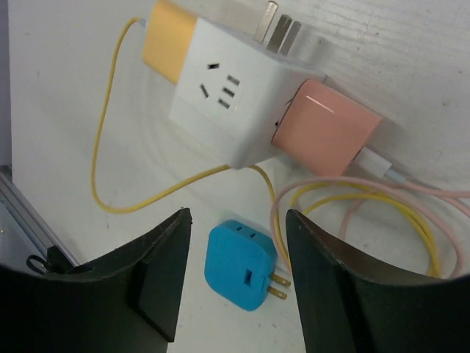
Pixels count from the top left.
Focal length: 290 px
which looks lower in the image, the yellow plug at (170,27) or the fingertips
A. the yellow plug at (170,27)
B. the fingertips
B

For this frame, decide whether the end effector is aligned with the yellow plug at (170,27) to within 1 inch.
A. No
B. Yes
A

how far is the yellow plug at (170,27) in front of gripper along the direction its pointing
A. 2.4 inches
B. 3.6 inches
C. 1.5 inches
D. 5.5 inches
B

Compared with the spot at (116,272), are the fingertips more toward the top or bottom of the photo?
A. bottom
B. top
B

